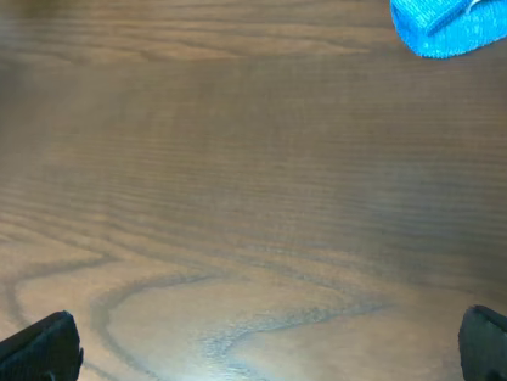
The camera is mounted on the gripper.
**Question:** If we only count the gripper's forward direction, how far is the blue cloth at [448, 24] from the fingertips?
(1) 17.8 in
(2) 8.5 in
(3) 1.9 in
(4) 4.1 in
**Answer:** (2)

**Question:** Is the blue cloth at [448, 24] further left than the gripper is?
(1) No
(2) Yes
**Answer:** (1)

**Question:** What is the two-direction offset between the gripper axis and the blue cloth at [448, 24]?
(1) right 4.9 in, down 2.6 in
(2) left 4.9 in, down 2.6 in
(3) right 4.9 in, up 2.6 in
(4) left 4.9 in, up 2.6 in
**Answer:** (3)

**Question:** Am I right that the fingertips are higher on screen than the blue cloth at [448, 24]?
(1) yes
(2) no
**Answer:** (2)

